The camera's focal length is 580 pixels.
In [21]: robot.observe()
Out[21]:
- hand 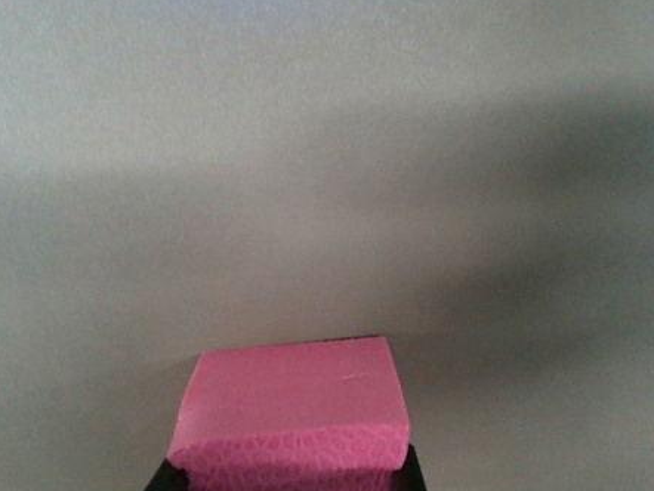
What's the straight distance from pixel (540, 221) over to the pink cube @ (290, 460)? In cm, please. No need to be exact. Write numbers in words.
eleven centimetres
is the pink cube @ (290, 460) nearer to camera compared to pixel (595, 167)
yes
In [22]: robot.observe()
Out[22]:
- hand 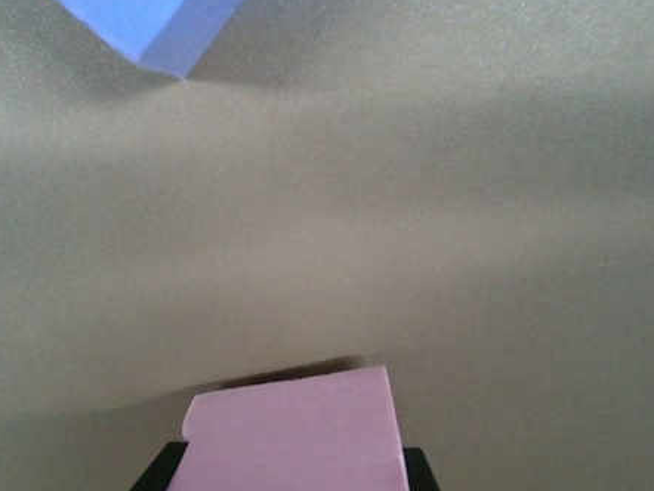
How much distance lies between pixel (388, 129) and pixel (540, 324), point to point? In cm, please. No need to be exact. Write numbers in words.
eight centimetres
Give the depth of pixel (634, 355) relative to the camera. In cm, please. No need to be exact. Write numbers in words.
nineteen centimetres
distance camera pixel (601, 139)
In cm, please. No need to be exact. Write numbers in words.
seventeen centimetres
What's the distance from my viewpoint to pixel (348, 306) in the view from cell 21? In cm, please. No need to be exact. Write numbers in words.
eighteen centimetres
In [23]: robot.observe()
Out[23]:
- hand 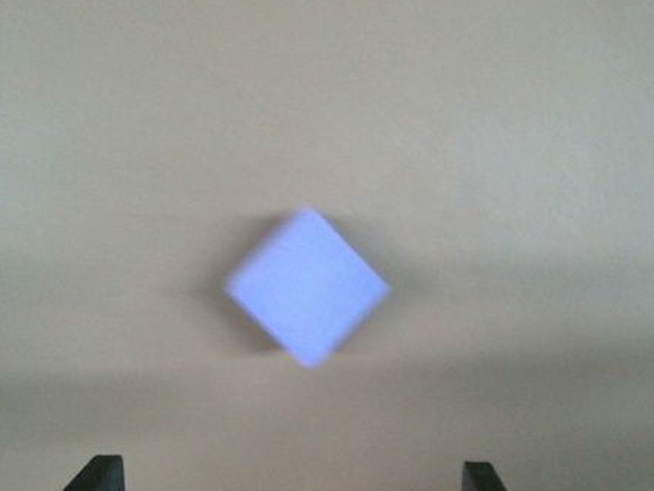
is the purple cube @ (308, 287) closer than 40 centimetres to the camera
yes
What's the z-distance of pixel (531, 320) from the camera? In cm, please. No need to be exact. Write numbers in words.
thirty-eight centimetres
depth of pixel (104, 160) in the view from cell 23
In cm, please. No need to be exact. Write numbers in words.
thirty-three centimetres
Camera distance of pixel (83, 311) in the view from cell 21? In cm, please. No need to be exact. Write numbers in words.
eighteen centimetres
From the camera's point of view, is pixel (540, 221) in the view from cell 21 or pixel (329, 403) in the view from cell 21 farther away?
pixel (540, 221) in the view from cell 21
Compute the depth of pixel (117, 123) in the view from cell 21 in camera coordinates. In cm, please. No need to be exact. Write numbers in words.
sixteen centimetres
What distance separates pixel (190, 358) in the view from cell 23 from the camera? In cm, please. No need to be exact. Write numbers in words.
thirty-five centimetres
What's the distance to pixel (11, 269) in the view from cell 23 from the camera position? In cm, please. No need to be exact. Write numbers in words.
thirty-three centimetres
